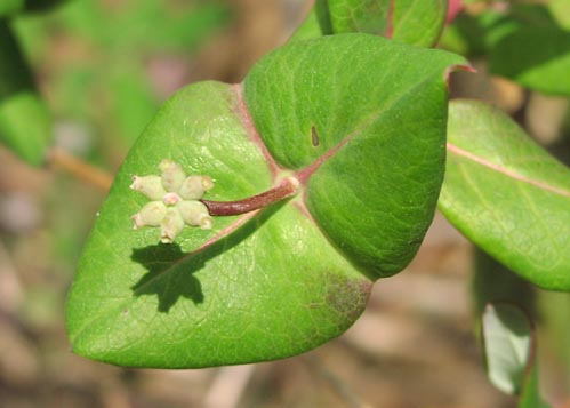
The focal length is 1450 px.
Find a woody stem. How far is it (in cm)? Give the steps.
Location: (254, 200)
Edges: (209, 212), (298, 186)
Apparent size = sqrt((298 - 209)**2 + (212 - 186)**2) = 93 px
Actual size ~ 1.4 cm
Depth = focal length * actual size / apparent size = 1450 * 1.4 / 93 = 21.8 cm
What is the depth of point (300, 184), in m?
0.227
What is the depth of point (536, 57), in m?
0.264
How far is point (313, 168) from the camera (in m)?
0.223
